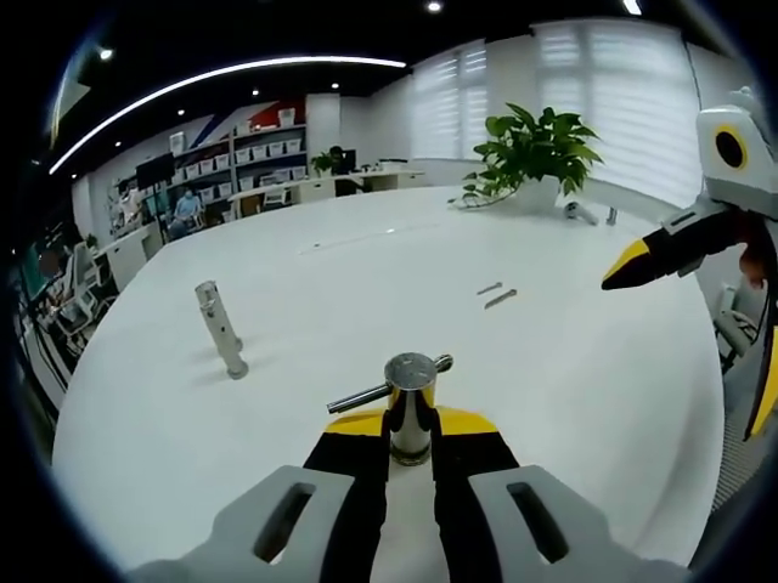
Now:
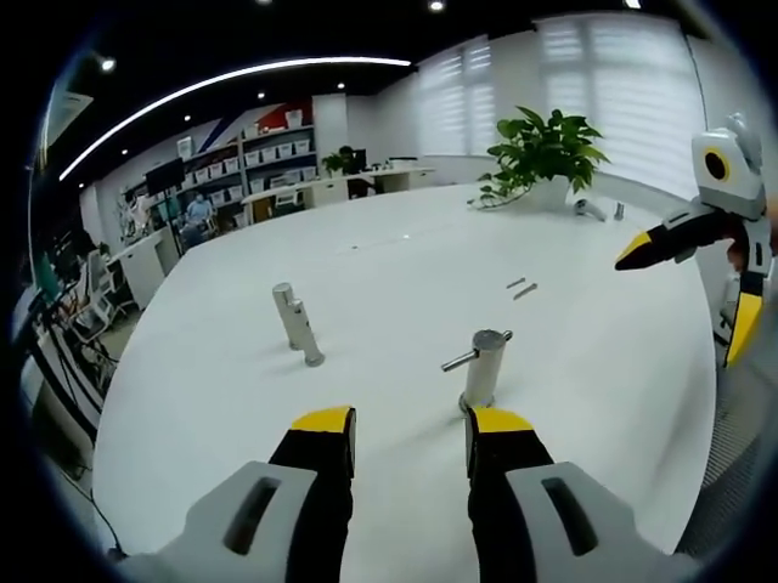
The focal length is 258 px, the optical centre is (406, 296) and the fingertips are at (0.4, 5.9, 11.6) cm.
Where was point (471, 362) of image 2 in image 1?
[384, 397]
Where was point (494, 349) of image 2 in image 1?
[415, 385]
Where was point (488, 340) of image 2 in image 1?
[407, 371]
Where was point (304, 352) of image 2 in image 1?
[225, 363]
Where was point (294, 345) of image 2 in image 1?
[220, 352]
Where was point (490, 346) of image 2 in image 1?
[410, 381]
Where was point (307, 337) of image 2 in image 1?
[226, 345]
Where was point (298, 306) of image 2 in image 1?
[211, 309]
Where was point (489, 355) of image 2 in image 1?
[406, 393]
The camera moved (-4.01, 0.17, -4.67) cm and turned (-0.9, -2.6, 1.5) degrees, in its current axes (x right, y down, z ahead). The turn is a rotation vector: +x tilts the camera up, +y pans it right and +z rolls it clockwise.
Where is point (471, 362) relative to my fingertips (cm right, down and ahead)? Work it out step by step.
Match in image 1: (384, 397)
Lens distortion: small
With the camera's turn undone = (384, 397) rotated by (0.9, 2.6, -1.5) degrees = (398, 392)
Parallax in x = 398 - 471 = -73 px
Pixels from centre = 398 - 406 = -8 px
Depth = (focal length * move right - pixels from centre * move ahead) / parallax = (258 * (-4.01) - (-8) * (-4.67)) / (-73) = (-1034.58 - 37.36) / (-73) = -1071.94 / (-73) = 14.7 cm
Right of the camera ~ 3.8 cm
Down from the camera ~ 3.9 cm
From the fingertips = (right, down, depth) - fingertips = (3.8, 3.9, 14.7) - (0.4, 5.9, 11.6) = (3.4, -2.0, 3.1) cm
Would closing now pinch that exact spot? no
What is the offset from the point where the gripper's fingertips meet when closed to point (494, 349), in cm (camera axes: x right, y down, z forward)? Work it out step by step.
Match in image 1: (415, 385)
Lens distortion: small
With the camera's turn undone = (415, 385) rotated by (0.9, 2.6, -1.5) degrees = (429, 380)
Parallax in x = 429 - 494 = -65 px
Pixels from centre = 429 - 406 = 23 px
Depth = (focal length * move right - pixels from centre * move ahead) / parallax = (258 * (-4.01) - 23 * (-4.67)) / (-65) = (-1034.58 - (-107.41)) / (-65) = -927.17 / (-65) = 14.3 cm
Right of the camera ~ 5.1 cm
Down from the camera ~ 3.1 cm
From the fingertips = (right, down, depth) - fingertips = (5.1, 3.1, 14.3) - (0.4, 5.9, 11.6) = (4.7, -2.8, 2.7) cm
Would closing now pinch that exact spot? no
